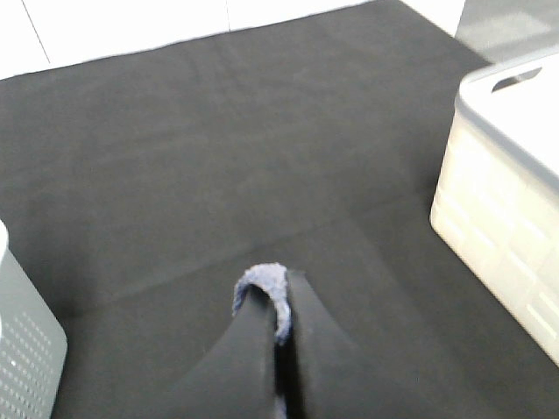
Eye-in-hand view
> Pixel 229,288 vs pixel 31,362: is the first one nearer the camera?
No
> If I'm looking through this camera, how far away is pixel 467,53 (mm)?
907
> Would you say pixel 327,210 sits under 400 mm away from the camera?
No
